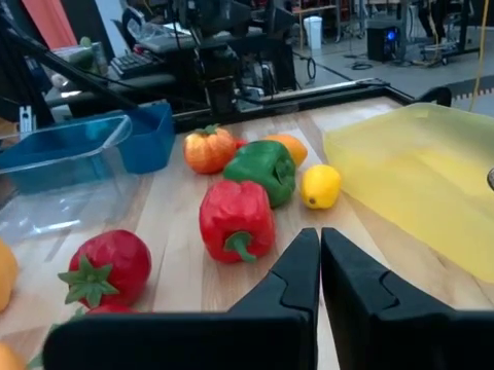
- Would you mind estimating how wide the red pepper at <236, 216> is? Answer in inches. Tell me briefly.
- Roughly 2.7 inches.
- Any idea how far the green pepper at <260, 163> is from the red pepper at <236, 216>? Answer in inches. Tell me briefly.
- They're about 3.9 inches apart.
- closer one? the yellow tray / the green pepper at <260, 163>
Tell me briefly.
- I'd say the green pepper.
